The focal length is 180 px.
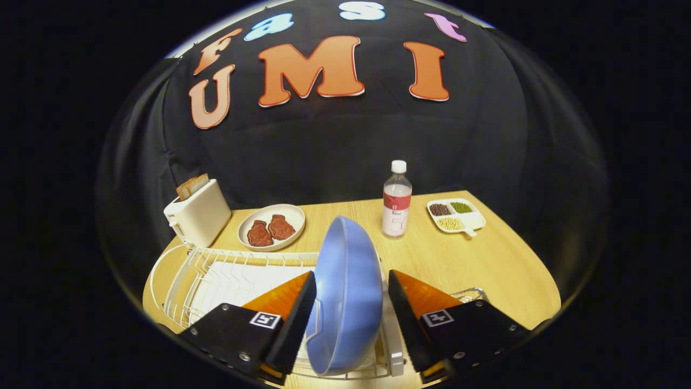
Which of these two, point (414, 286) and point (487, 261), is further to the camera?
point (487, 261)

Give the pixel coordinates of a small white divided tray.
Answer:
(456, 216)

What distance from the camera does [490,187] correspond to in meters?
0.561

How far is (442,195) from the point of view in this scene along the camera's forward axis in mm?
570

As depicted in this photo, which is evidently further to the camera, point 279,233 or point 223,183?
point 223,183

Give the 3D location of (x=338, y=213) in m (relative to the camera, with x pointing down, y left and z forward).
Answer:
(0.039, 0.035, 0.519)

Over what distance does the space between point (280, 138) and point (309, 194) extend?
253mm

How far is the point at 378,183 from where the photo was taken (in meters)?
0.607

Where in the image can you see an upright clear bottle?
[397,201]

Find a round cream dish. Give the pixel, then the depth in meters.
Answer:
(272, 227), 0.429 meters

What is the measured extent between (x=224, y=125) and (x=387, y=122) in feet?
1.950

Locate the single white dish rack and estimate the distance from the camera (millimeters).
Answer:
[216,275], 275 millimeters

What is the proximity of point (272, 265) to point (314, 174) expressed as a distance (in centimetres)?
37.9

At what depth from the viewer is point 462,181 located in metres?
0.590

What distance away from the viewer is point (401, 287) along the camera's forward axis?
10.9cm

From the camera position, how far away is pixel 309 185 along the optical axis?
0.622m

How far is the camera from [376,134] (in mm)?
512

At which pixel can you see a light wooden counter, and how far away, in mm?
(486, 270), 248 mm

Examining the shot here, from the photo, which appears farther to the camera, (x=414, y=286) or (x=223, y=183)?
(x=223, y=183)

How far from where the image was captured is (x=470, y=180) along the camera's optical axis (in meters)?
0.580

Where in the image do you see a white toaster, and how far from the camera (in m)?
(198,214), 0.348 m

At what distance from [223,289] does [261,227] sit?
0.739ft

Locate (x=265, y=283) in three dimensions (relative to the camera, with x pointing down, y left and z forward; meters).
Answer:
(0.178, 0.162, 0.275)
